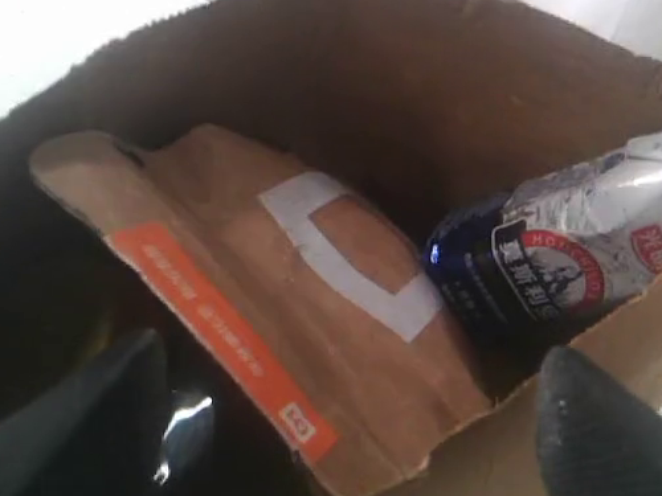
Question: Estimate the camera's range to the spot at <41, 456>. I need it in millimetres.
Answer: ~78 mm.

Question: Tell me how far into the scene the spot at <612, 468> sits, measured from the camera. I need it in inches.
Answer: ~3.6 in.

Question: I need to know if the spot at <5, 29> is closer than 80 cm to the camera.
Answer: Yes.

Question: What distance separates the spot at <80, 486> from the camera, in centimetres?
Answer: ~8.8 cm.

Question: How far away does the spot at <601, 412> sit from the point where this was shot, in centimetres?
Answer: ~9.5 cm.

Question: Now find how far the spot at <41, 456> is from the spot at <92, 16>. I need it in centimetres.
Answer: ~61.3 cm.

